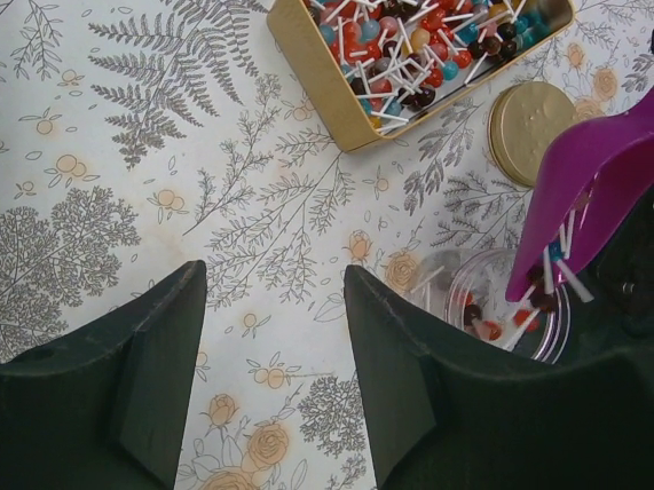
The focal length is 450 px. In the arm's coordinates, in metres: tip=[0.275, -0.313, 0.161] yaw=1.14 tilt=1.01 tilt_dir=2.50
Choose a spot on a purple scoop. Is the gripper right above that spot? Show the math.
Purple scoop: at (601, 157)
Where the gripper would land: (208, 268)
Offset right in the picture: about 0.167 m
Offset up in the picture: about 0.054 m
Picture right, in the arm's axes = (cos(yaw), sin(yaw)) = (cos(1.14), sin(1.14)) = (0.418, 0.909)
Picture up, in the arm's axes = (-sin(yaw), cos(yaw)) = (-0.909, 0.418)
Move = offset right * picture right + offset up * picture up = 0.167 * (0.418, 0.909) + 0.054 * (-0.909, 0.418) = (0.021, 0.174) m
Target = tip + move = (0.275, -0.313) + (0.021, 0.174) = (0.296, -0.139) m
Length of the move = sqrt(0.021^2 + 0.174^2) = 0.175 m
Lined up (within 0.02 m)? 0.175 >= 0.02, so no
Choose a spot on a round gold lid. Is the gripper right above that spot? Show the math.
Round gold lid: at (533, 111)
Where the gripper would land: (208, 268)
Offset right in the picture: about 0.249 m
Offset up in the picture: about 0.122 m
Picture right, in the arm's axes = (cos(yaw), sin(yaw)) = (cos(1.14), sin(1.14)) = (0.418, 0.909)
Picture up, in the arm's axes = (-sin(yaw), cos(yaw)) = (-0.909, 0.418)
Move = offset right * picture right + offset up * picture up = 0.249 * (0.418, 0.909) + 0.122 * (-0.909, 0.418) = (-0.007, 0.277) m
Target = tip + move = (0.275, -0.313) + (-0.007, 0.277) = (0.268, -0.036) m
Length of the move = sqrt((-0.007)^2 + 0.277^2) = 0.277 m
Lined up (within 0.02 m)? 0.277 >= 0.02, so no
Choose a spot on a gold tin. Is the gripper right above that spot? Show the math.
Gold tin: at (293, 29)
Where the gripper would land: (208, 268)
Offset right in the picture: about 0.044 m
Offset up in the picture: about 0.146 m
Picture right, in the arm's axes = (cos(yaw), sin(yaw)) = (cos(1.14), sin(1.14)) = (0.418, 0.909)
Picture up, in the arm's axes = (-sin(yaw), cos(yaw)) = (-0.909, 0.418)
Move = offset right * picture right + offset up * picture up = 0.044 * (0.418, 0.909) + 0.146 * (-0.909, 0.418) = (-0.114, 0.101) m
Target = tip + move = (0.275, -0.313) + (-0.114, 0.101) = (0.161, -0.212) m
Length of the move = sqrt((-0.114)^2 + 0.101^2) = 0.152 m
Lined up (within 0.02 m)? 0.152 >= 0.02, so no
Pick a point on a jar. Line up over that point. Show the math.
Jar: at (451, 278)
Where the gripper would land: (208, 268)
Offset right in the picture: about 0.181 m
Offset up in the picture: about -0.008 m
Picture right, in the arm's axes = (cos(yaw), sin(yaw)) = (cos(1.14), sin(1.14)) = (0.418, 0.909)
Picture up, in the arm's axes = (-sin(yaw), cos(yaw)) = (-0.909, 0.418)
Move = offset right * picture right + offset up * picture up = 0.181 * (0.418, 0.909) + (-0.008) * (-0.909, 0.418) = (0.083, 0.161) m
Target = tip + move = (0.275, -0.313) + (0.083, 0.161) = (0.358, -0.152) m
Length of the move = sqrt(0.083^2 + 0.161^2) = 0.181 m
Already lined up (within 0.02 m)? 0.181 >= 0.02, so no
